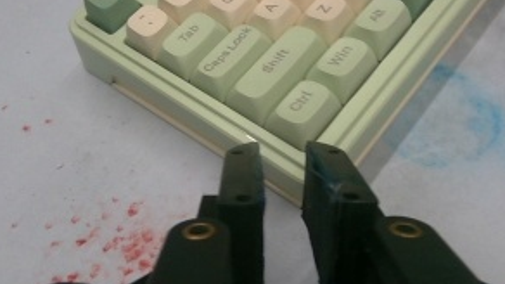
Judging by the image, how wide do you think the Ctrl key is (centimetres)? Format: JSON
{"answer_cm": 2.2}
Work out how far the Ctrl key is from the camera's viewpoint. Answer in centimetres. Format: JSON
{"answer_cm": 12.5}
